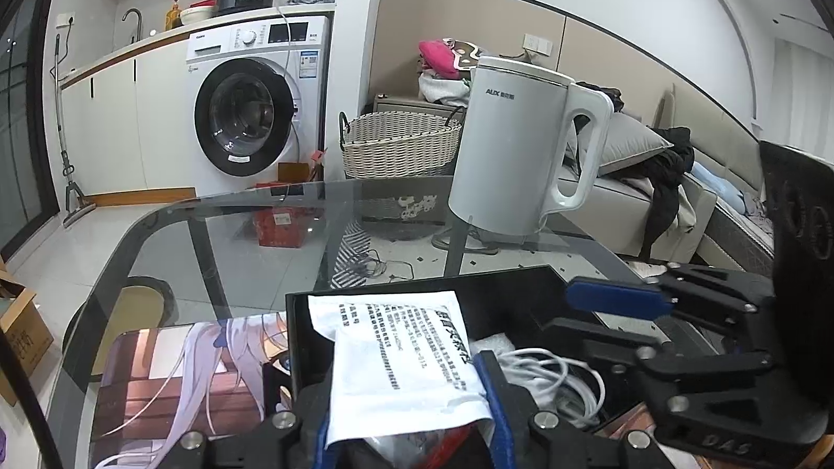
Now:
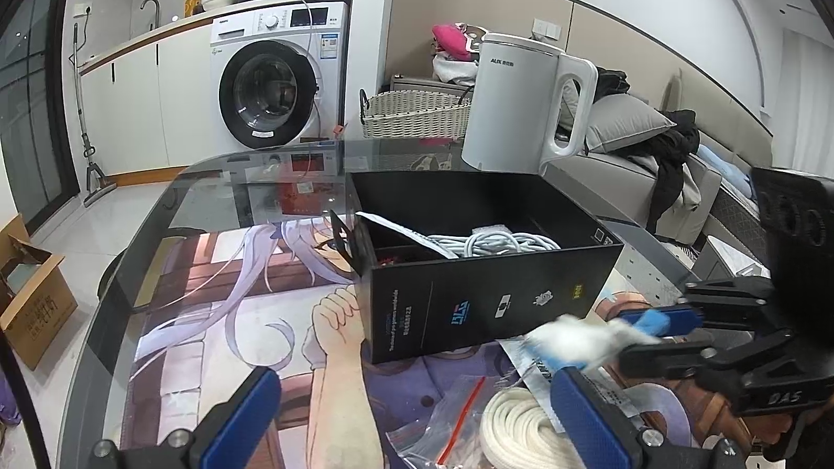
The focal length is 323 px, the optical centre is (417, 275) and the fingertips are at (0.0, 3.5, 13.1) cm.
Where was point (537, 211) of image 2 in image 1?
[545, 312]
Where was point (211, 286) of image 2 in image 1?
[150, 415]
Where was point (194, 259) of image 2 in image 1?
[132, 369]
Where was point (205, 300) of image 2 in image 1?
[145, 435]
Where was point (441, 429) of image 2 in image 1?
out of view
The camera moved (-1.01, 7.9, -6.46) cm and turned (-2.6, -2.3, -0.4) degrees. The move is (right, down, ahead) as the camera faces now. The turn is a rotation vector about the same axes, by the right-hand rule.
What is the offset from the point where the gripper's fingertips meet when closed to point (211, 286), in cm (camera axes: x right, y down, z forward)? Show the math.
In image 1: (150, 415)
Lens distortion: too large to triangulate
Depth by eye ≈ 22.4 cm
Right of the camera ≈ -16.8 cm
Down from the camera ≈ 0.9 cm
Offset = (right, down, depth) - fingertips = (-16.8, 0.9, 22.4) - (0.0, 3.5, 13.1) = (-16.8, -2.6, 9.3) cm
Between the fingers? no
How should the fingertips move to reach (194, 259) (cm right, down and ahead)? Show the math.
In image 1: (132, 369)
Lens distortion: too large to triangulate
Depth by eye ≈ 24.7 cm
Right of the camera ≈ -20.7 cm
Down from the camera ≈ -1.5 cm
Offset = (right, down, depth) - fingertips = (-20.7, -1.5, 24.7) - (0.0, 3.5, 13.1) = (-20.7, -5.0, 11.6) cm
Between the fingers? no
